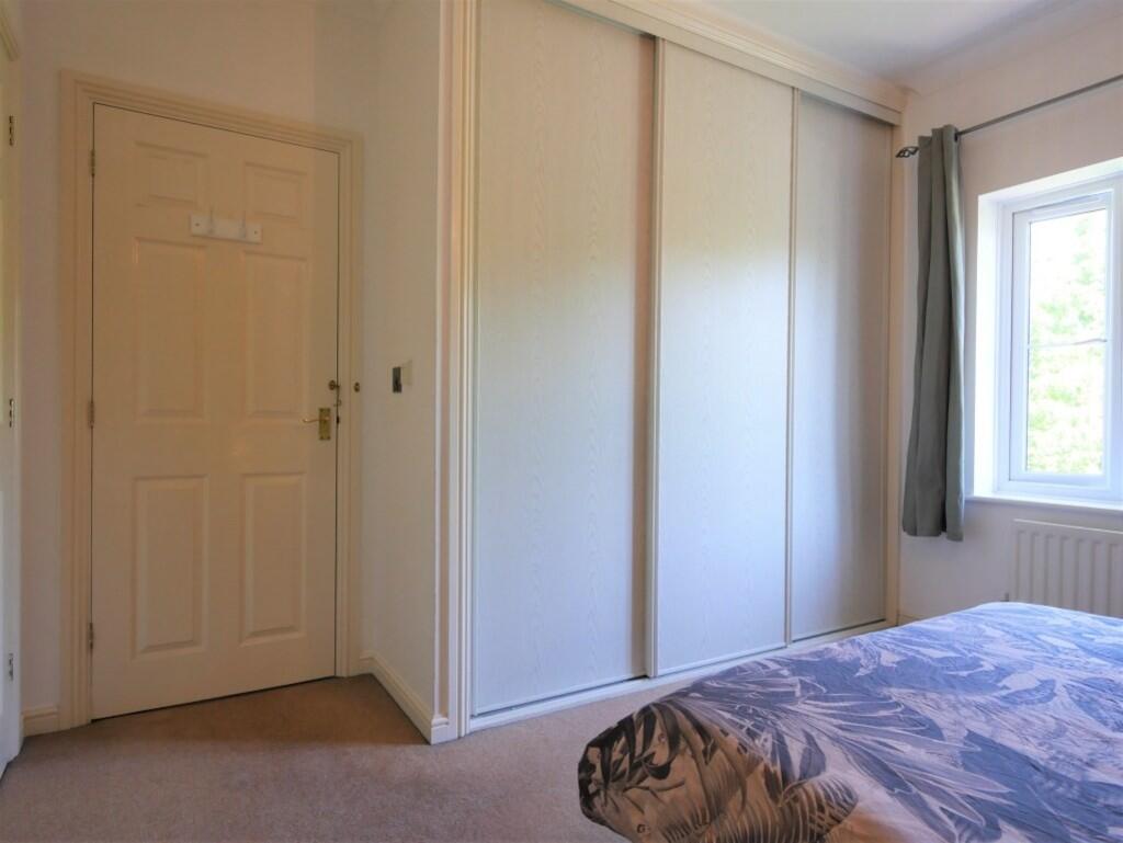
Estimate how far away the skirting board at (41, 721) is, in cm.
204.9
